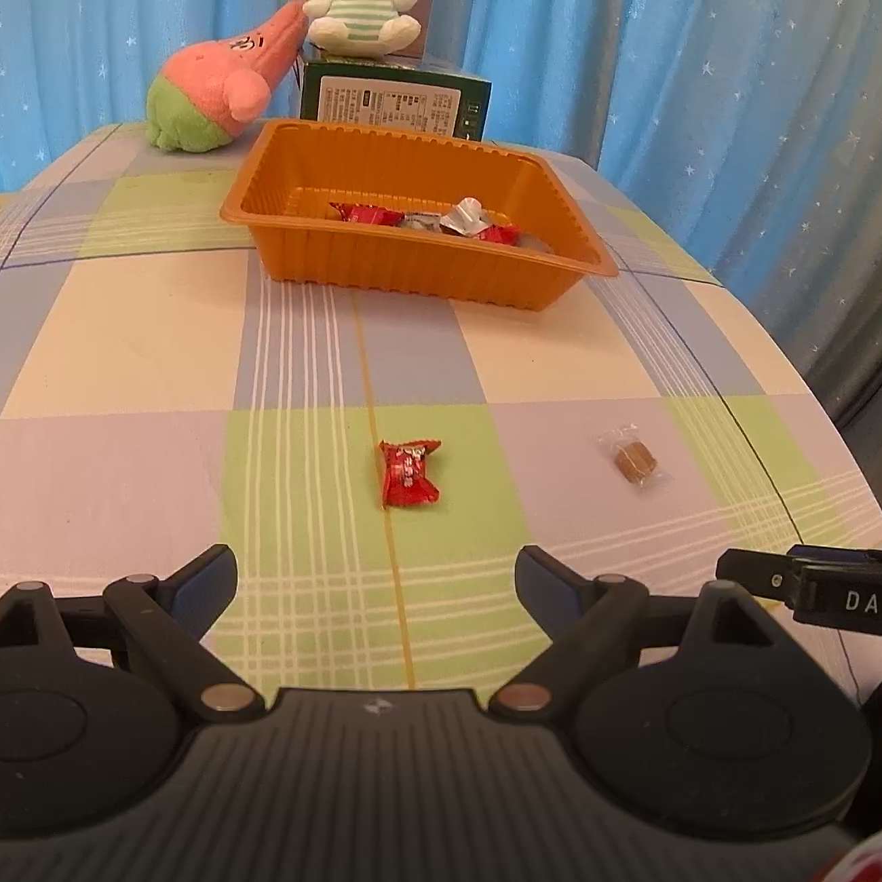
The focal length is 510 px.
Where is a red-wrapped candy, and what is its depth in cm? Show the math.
Location: (408, 473)
Edges: (409, 442), (413, 506)
Size in the image = √((413 - 409)² + (506 - 442)²) = 64 px
Real size ≈ 3.1 cm
Depth = focal length × real size / size in the image = 510 × 3.1 / 64 = 24.7 cm
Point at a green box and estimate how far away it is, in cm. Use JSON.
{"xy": [393, 102], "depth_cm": 45.1}
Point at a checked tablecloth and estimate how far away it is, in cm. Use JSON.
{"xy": [132, 353], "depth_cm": 28.5}
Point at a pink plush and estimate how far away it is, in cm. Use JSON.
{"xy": [217, 89], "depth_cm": 44.6}
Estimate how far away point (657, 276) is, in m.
0.458
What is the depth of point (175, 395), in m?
0.268
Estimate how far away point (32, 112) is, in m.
0.764
